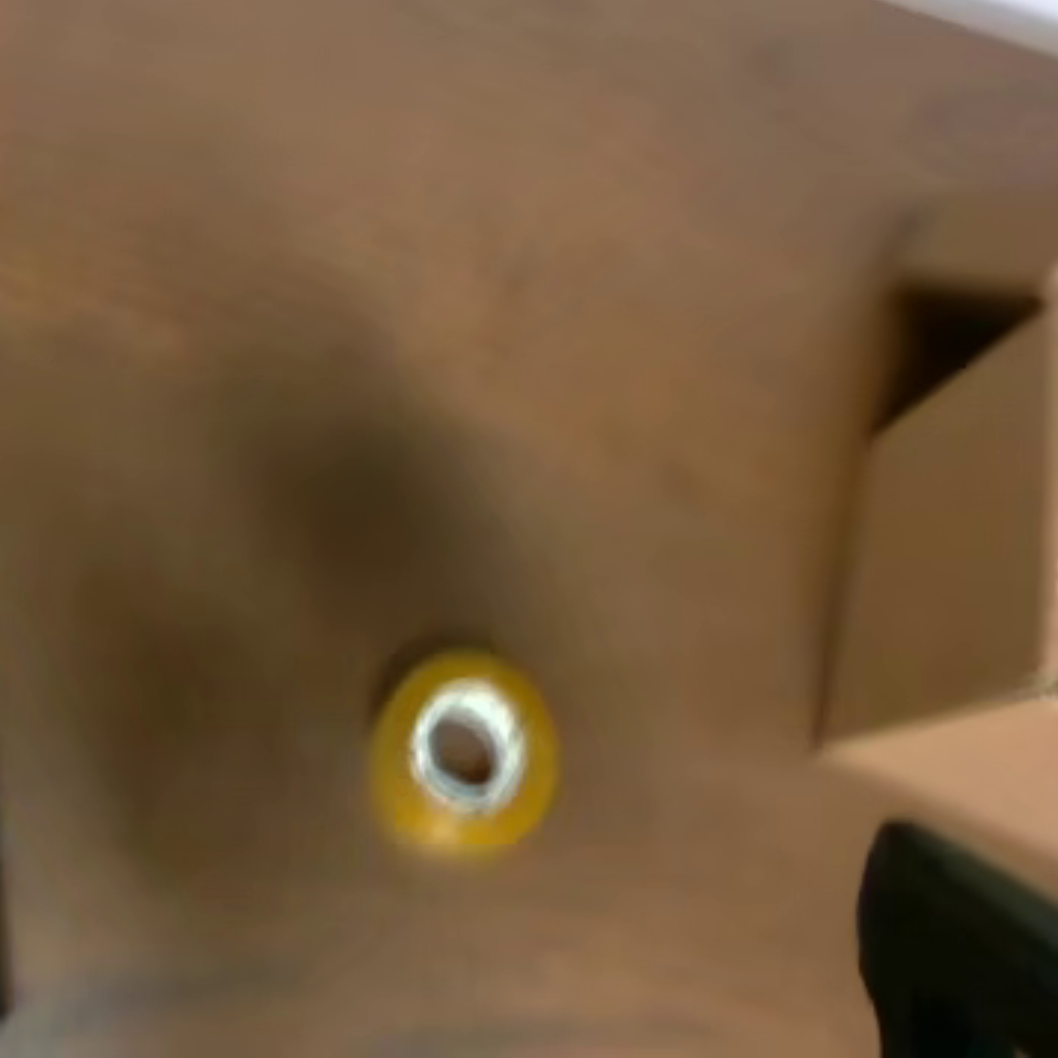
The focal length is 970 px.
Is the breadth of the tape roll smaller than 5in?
yes
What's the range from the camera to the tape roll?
11.6in
